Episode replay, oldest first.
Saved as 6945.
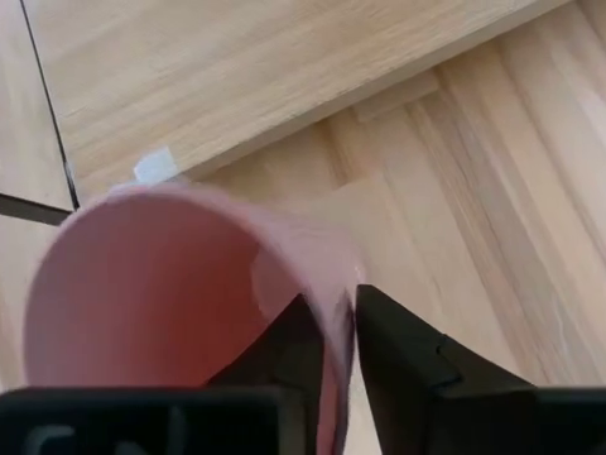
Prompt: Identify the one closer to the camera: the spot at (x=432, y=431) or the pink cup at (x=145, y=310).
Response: spot at (x=432, y=431)

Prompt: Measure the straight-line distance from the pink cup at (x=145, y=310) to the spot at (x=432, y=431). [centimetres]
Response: 10.6

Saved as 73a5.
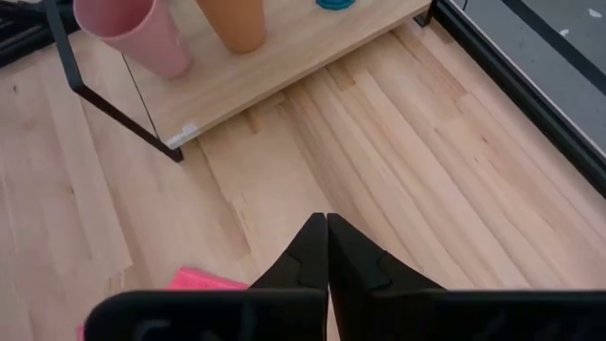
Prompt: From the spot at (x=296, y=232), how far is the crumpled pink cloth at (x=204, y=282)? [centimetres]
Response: 12.1

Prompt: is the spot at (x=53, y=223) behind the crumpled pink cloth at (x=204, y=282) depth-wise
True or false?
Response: True.

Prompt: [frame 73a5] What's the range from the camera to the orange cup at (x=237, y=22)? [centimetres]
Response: 35.6

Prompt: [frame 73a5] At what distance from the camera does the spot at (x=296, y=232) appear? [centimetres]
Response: 37.6

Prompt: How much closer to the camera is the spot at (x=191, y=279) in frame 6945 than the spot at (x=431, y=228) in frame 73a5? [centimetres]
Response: 21.0

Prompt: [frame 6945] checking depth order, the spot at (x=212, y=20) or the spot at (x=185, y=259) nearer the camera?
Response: spot at (x=185, y=259)

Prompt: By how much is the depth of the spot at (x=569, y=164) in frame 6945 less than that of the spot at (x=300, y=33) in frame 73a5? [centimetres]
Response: 23.3

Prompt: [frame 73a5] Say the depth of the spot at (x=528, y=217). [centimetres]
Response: 35.4

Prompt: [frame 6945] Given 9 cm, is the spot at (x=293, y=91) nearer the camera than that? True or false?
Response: False.

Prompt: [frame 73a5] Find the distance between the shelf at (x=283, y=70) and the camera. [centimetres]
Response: 39.7

